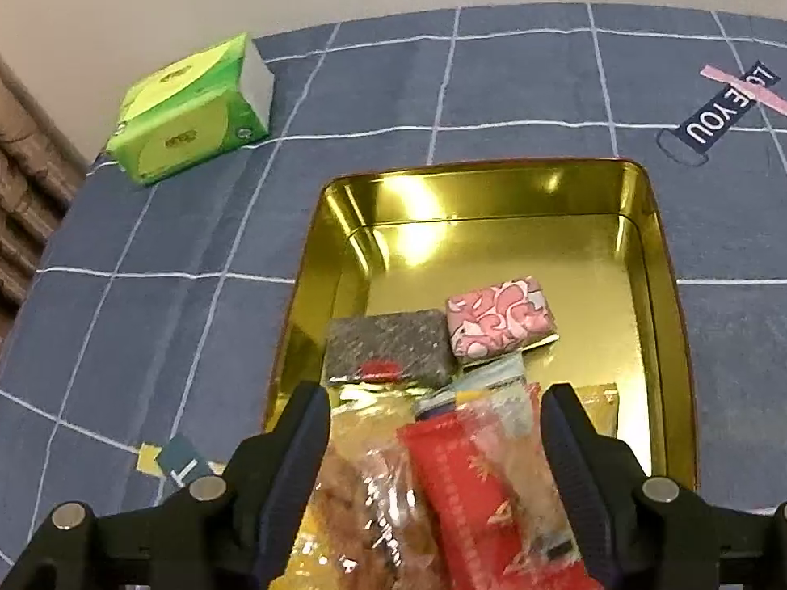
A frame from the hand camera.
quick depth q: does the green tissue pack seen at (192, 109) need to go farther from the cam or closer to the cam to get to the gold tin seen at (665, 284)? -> Closer
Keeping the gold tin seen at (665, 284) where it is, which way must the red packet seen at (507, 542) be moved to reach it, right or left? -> Right
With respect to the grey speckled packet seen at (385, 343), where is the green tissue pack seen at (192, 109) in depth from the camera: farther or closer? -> Farther
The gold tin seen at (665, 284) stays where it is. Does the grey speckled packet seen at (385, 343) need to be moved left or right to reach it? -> Right
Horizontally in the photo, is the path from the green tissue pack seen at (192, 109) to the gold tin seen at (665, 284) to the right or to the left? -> Right
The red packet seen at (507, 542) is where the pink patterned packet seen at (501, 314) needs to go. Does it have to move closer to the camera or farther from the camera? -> Closer
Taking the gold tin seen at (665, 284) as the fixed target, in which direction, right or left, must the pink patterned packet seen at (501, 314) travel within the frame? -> Right
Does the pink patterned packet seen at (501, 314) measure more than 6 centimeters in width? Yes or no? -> No
